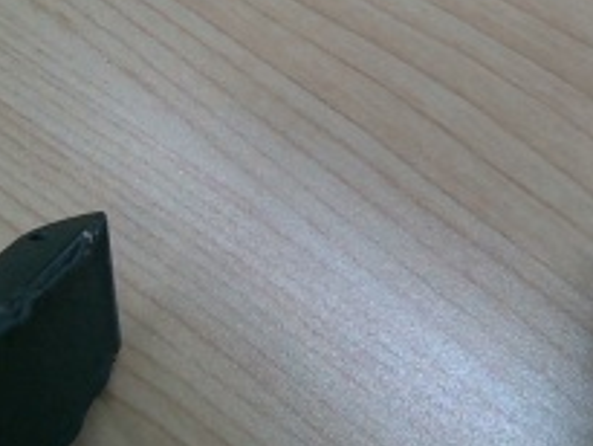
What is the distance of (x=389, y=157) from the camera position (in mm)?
116

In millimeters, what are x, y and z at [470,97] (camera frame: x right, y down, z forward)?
(34, -25, 121)

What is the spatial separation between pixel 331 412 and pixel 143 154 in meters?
0.058

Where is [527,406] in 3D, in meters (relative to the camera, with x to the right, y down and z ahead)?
(0.035, 0.028, 0.095)

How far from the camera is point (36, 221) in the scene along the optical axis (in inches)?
4.49

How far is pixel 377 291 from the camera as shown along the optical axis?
0.105 m

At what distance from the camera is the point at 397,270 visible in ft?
0.347

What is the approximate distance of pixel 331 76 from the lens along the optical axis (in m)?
0.125

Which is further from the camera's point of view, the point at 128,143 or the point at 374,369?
the point at 128,143

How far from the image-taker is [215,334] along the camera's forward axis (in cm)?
10.3

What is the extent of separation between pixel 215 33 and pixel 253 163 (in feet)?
0.110

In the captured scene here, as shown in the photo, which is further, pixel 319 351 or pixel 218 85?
pixel 218 85

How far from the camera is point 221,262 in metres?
0.108

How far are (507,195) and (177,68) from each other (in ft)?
0.228

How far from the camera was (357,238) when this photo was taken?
0.357 ft

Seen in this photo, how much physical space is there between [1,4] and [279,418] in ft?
0.352

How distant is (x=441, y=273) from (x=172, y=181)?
0.051 m

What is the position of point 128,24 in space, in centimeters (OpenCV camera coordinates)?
(-3.5, -4.2, 13.4)

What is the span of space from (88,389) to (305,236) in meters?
0.044

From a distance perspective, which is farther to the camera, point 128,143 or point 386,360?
point 128,143

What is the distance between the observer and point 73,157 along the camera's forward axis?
0.119 m
